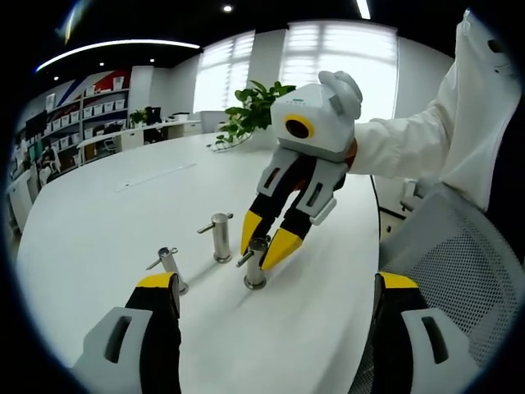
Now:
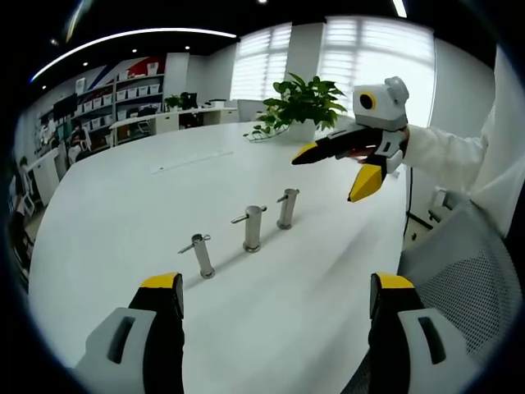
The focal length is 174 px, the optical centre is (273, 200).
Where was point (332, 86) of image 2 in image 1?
[293, 90]
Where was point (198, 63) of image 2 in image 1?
[162, 76]
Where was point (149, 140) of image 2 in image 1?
[115, 158]
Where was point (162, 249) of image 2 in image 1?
[133, 268]
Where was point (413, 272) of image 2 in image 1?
[393, 262]
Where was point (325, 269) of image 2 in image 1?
[301, 271]
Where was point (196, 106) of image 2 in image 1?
[160, 120]
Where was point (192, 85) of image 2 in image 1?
[156, 99]
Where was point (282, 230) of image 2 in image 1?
hidden
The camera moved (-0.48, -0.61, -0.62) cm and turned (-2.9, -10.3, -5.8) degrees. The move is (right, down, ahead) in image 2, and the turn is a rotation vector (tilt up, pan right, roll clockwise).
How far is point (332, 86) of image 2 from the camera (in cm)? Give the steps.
Match in image 1: (293, 90)
Lens distortion: too large to triangulate
Depth ≈ 65.4 cm
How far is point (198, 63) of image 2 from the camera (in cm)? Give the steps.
Match in image 1: (162, 76)
Lens distortion: too large to triangulate
Depth ≈ 366.9 cm
